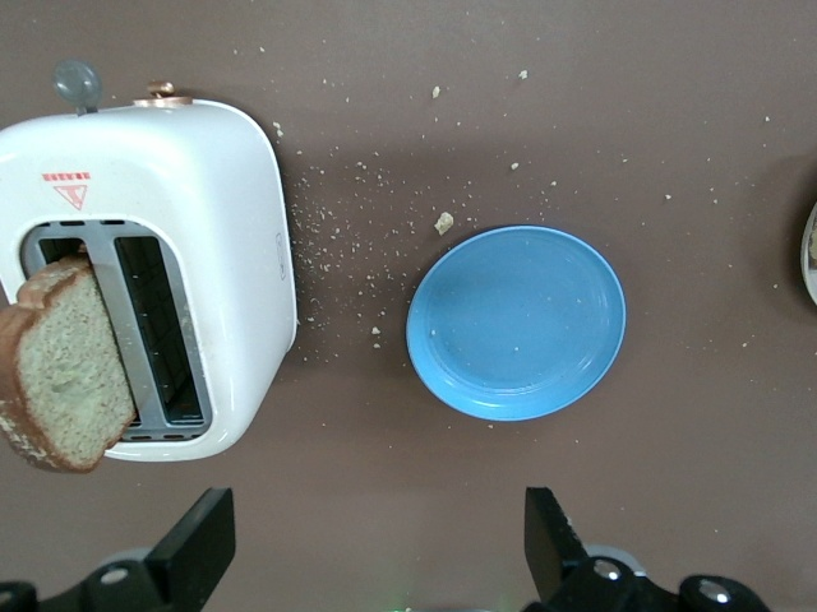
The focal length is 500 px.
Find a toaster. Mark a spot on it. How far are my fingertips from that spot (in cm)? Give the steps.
Where the fingertips would meet: at (382, 498), depth ≈ 16.4 cm
Toaster: at (160, 185), depth ≈ 25.4 cm
Ahead = object depth − fingertip depth = 25.4 − 16.4 = 9.0 cm
Right of the fingertips ≈ -12.1 cm
Down from the fingertips ≈ -12.8 cm
Straight-line distance = √(ahead² + right² + down²) = √(9.0² + (-12.1)² + (-12.8)²) = 19.8 cm
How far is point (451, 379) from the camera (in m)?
0.48
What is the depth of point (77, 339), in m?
0.27
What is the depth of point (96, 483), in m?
0.55
